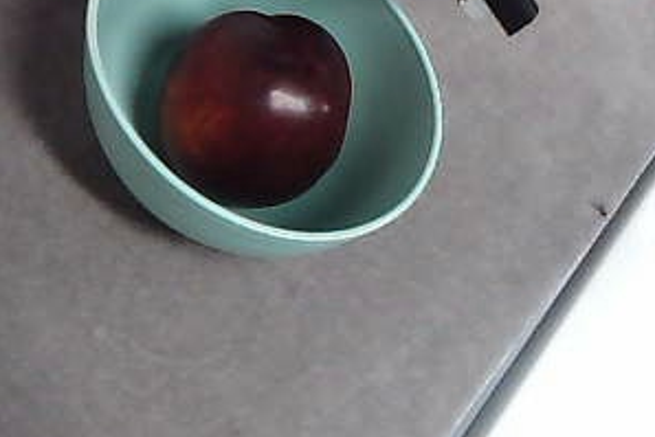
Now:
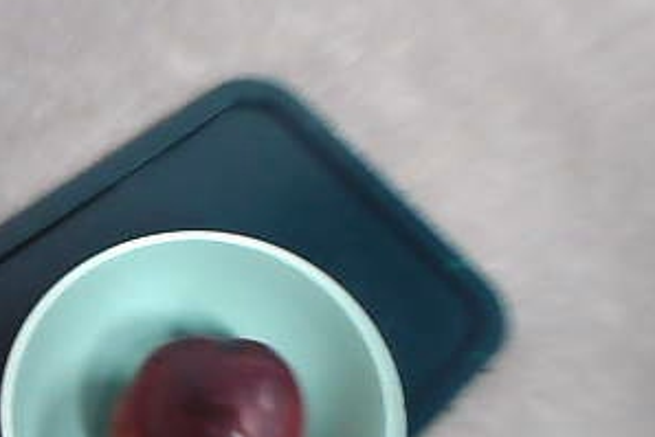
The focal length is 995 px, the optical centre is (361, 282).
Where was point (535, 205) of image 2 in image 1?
out of view
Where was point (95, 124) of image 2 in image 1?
out of view
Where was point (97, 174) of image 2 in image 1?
out of view
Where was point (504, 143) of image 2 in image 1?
out of view
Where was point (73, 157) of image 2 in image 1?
out of view
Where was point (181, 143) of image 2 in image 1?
out of view
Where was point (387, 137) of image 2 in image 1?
out of view
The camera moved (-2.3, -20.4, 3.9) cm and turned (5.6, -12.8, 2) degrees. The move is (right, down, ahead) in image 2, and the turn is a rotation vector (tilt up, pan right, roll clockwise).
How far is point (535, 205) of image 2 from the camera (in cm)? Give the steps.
Same point in image 1: out of view, so can't triangulate
Estimated depth ≈ 45.2 cm
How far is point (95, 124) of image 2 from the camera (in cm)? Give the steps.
Same point in image 1: out of view, so can't triangulate
Estimated depth ≈ 40.6 cm
